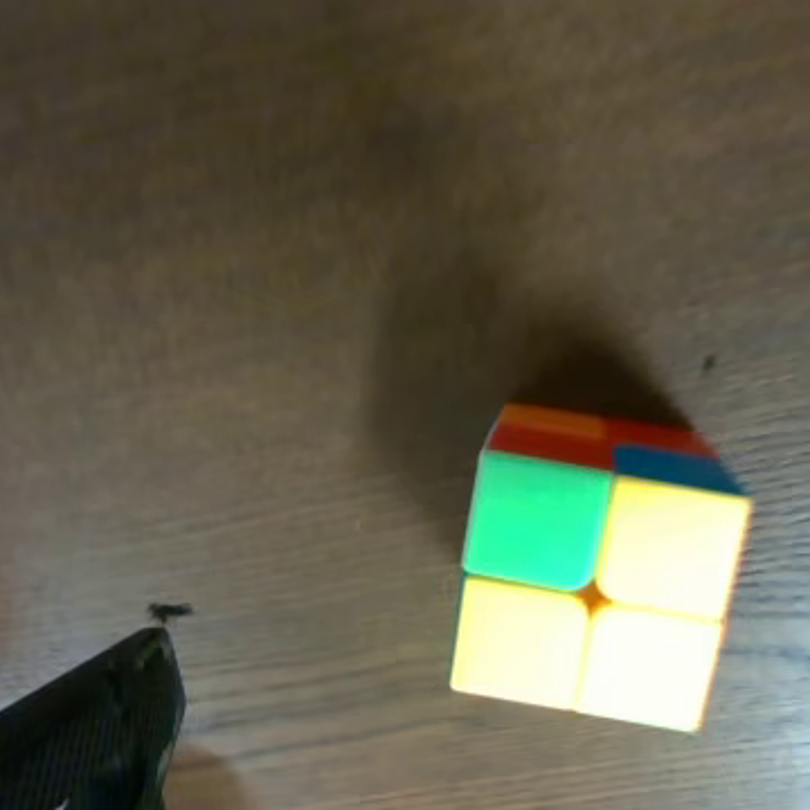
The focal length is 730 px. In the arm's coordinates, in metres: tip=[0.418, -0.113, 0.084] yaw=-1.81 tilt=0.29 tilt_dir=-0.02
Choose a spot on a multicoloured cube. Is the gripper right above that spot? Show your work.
Multicoloured cube: at (610, 502)
Going straight down, the gripper lands at: (512, 556)
Offset right in the picture ~ 0.018 m
Offset up in the picture ~ 0.011 m
Picture right, in the arm's axes = (cos(yaw), sin(yaw)) = (cos(-1.81), sin(-1.81)) = (-0.237, -0.972)
Picture up, in the arm's axes = (-sin(yaw), cos(yaw)) = (0.972, -0.237)
Move = offset right * picture right + offset up * picture up = 0.018 * (-0.237, -0.972) + 0.011 * (0.972, -0.237) = (0.006, -0.020) m
Goal = tip + move = (0.418, -0.113) + (0.006, -0.020) = (0.424, -0.133) m
Distance to move = sqrt(0.006**2 + (-0.020)**2) = 0.021 m
Lined up (within 0.02 m)? 0.021 >= 0.02, so no
